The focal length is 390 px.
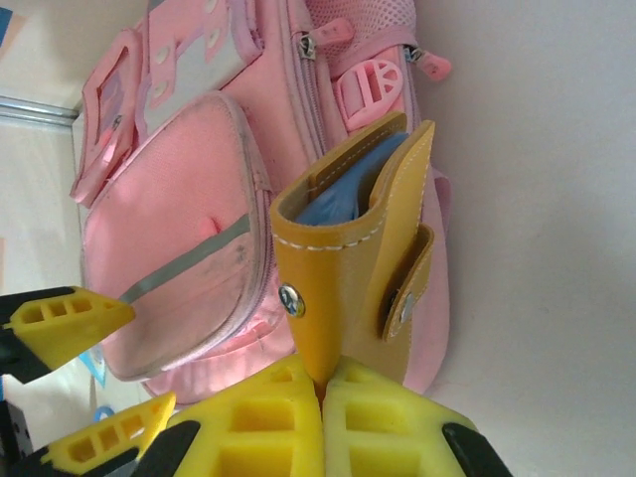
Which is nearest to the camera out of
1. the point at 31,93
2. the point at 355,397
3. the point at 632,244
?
the point at 355,397

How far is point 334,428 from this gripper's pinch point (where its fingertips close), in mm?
32

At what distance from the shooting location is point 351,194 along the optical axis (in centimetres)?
8.3

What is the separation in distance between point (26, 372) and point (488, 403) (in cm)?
28.0

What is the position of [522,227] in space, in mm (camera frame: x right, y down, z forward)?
(117, -6, 220)

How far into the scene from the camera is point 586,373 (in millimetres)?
200

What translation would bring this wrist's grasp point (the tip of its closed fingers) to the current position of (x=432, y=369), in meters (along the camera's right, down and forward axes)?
(0.071, 0.047, 0.146)

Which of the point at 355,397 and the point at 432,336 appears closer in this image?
the point at 355,397

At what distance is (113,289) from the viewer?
0.308 m

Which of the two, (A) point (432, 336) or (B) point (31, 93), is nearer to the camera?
(A) point (432, 336)

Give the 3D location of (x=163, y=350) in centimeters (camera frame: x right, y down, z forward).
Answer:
(-9.4, 6.9, 23.9)

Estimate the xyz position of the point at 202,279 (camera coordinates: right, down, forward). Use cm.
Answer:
(-6.5, 2.3, 22.2)

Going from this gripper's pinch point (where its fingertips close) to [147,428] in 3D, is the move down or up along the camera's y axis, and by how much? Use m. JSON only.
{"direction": "down", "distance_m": 0.065}

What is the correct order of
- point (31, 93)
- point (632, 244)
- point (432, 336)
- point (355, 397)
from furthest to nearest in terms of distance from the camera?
point (31, 93), point (432, 336), point (632, 244), point (355, 397)

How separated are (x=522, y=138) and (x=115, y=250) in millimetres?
295

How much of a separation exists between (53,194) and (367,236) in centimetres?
87.2

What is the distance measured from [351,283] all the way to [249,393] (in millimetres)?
28

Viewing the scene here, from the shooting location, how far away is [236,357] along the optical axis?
0.231 metres

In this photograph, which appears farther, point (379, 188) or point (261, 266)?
point (261, 266)

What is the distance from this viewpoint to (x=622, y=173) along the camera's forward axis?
18.8 centimetres

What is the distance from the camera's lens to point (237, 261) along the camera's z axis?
202mm

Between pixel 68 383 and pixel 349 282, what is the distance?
2.802ft

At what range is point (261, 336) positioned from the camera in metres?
0.215

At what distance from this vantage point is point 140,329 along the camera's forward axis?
268 mm

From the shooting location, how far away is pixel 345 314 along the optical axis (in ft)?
0.245

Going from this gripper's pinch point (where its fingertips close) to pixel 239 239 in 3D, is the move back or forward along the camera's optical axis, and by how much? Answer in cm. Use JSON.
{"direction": "forward", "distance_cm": 10.9}

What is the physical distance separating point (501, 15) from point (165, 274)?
25.7cm
